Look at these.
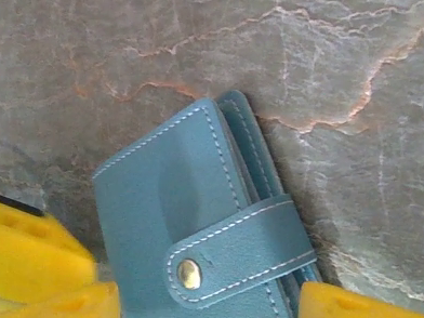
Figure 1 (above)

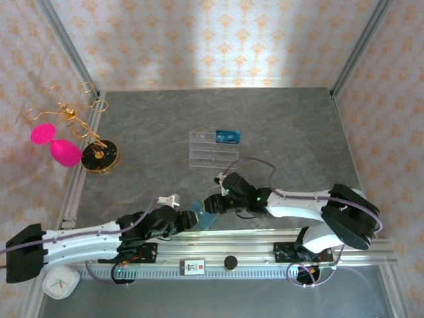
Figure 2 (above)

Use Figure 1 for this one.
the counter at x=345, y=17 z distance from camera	128 millimeters.
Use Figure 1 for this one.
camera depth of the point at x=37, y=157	237 millimeters.
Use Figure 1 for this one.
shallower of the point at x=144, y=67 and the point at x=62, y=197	The point at x=144, y=67.
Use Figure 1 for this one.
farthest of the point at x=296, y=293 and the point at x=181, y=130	The point at x=181, y=130.
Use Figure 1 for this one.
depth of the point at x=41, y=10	237 millimeters.
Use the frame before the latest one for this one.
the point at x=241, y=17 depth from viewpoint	151 millimeters.
